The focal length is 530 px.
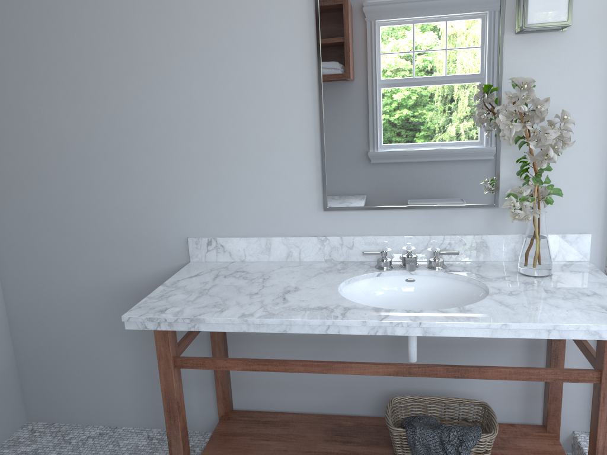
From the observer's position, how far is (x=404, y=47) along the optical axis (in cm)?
199

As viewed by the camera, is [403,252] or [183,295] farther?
[403,252]

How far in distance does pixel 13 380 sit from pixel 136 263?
3.10 feet

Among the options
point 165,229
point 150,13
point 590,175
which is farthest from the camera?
point 165,229

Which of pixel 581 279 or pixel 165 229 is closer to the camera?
pixel 581 279

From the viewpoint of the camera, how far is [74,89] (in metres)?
2.28

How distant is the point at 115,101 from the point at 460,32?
143 cm

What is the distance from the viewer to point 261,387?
246cm

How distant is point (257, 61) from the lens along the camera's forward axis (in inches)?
83.4

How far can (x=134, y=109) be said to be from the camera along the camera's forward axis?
2.25m

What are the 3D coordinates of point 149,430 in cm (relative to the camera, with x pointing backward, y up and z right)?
(-261, -101, -76)

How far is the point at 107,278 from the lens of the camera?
2.47 metres

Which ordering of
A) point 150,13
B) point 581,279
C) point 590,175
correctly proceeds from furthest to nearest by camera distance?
point 150,13
point 590,175
point 581,279

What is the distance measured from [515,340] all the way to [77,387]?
2097 millimetres

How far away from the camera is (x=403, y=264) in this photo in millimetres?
2109

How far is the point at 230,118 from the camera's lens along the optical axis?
2.19m

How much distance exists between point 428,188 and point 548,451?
1131 millimetres

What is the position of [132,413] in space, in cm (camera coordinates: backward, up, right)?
(-262, -93, -85)

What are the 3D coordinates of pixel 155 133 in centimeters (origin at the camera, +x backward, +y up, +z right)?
(-226, 41, -64)

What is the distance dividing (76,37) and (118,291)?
1.14 metres

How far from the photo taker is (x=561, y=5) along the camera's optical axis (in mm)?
1815

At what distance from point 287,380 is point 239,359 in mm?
709
